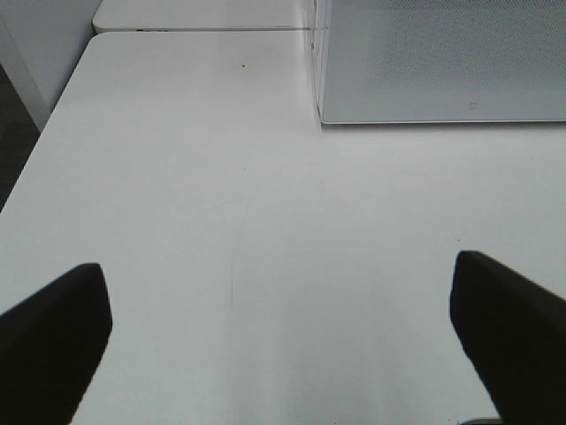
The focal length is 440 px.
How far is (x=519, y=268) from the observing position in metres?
0.414

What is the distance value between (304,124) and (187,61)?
0.720 feet

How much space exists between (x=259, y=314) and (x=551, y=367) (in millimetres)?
321

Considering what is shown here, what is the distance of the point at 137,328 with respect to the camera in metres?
0.379

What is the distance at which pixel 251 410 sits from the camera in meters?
0.337

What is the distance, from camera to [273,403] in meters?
0.340

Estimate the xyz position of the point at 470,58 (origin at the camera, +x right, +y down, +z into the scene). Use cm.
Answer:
(19.9, -14.1, 46.3)

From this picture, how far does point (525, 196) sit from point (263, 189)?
0.281m

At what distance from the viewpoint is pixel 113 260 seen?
1.393 ft

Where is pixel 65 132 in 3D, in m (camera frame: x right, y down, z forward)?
(-0.268, -0.075, 0.546)

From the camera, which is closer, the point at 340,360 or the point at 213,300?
the point at 340,360

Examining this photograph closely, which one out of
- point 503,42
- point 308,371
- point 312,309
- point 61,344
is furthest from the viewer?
point 503,42

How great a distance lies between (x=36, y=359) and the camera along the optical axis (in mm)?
89

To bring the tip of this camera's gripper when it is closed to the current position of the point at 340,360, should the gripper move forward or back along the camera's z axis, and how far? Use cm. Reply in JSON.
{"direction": "forward", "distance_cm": 24.0}

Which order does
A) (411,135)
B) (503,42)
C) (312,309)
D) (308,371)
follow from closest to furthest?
(308,371), (312,309), (503,42), (411,135)

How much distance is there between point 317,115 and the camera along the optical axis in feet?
1.848

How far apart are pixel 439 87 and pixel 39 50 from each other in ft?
1.603

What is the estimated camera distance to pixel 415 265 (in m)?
0.418

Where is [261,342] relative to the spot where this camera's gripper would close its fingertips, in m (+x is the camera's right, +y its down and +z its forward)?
(-0.017, 0.094, 0.250)

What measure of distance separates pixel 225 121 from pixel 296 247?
0.687 ft

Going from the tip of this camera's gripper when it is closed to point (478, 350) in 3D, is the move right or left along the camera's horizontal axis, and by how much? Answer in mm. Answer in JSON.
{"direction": "right", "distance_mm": 49}

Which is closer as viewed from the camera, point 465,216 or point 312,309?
point 312,309

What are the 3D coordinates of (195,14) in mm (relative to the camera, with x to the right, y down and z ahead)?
(-144, -297, 732)

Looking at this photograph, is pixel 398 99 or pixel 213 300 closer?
pixel 213 300

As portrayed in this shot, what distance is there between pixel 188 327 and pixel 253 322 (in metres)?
0.056

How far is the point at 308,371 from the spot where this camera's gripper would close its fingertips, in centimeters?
26.1

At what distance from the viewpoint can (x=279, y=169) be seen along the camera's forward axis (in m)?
0.501
